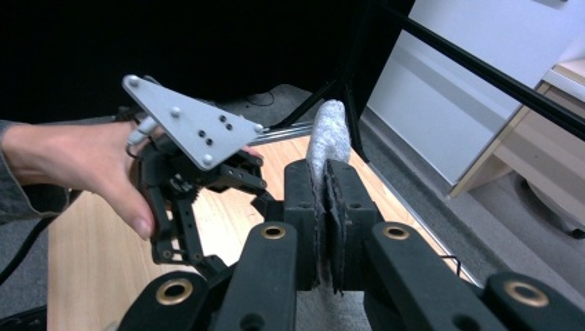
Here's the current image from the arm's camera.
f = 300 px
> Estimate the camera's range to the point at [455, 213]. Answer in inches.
58.0 in
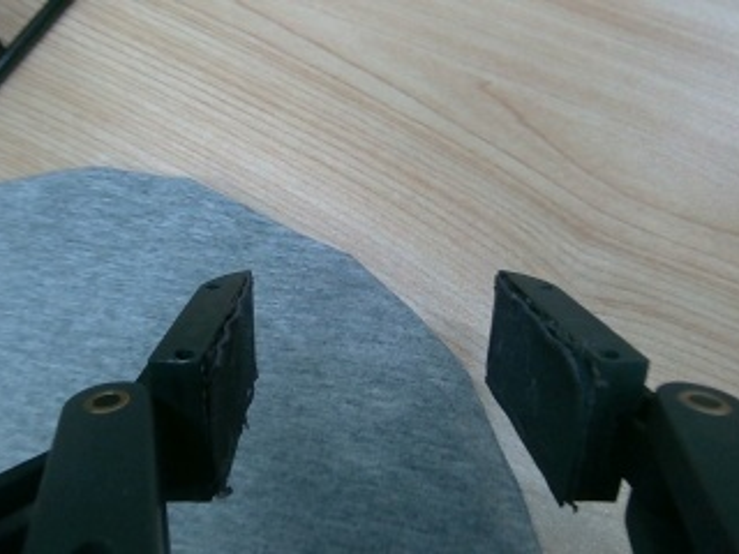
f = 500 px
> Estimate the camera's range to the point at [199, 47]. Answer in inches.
6.0 in
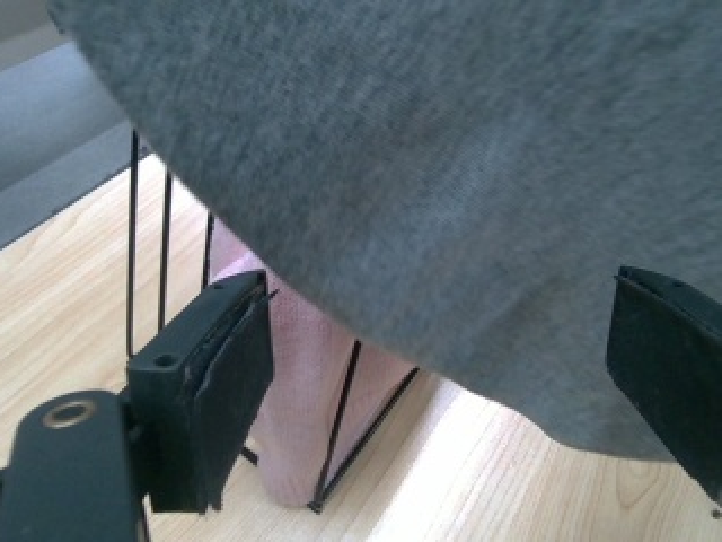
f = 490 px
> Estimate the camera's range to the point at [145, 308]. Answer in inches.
14.1 in
